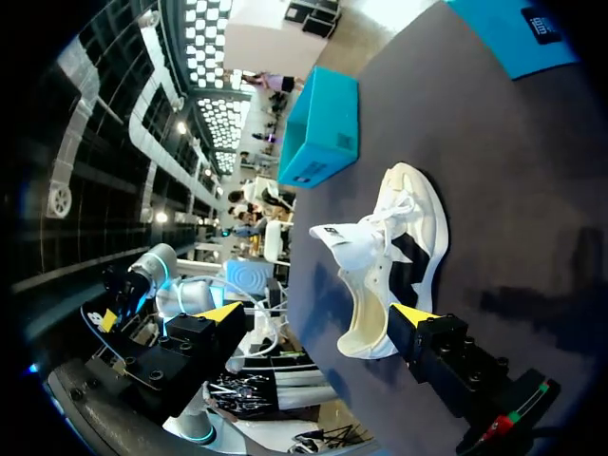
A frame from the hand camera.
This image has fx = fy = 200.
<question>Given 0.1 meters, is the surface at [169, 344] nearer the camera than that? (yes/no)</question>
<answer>Yes</answer>
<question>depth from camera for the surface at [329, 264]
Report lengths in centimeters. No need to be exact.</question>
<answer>Approximately 58 centimeters</answer>
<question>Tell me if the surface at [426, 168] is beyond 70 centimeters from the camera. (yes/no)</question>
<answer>No</answer>
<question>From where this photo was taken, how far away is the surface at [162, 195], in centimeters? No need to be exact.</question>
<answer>Approximately 510 centimeters</answer>
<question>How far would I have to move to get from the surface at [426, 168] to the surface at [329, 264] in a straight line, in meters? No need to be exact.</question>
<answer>Approximately 0.39 meters</answer>
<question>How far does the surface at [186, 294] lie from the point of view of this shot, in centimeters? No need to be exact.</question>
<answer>Approximately 42 centimeters</answer>
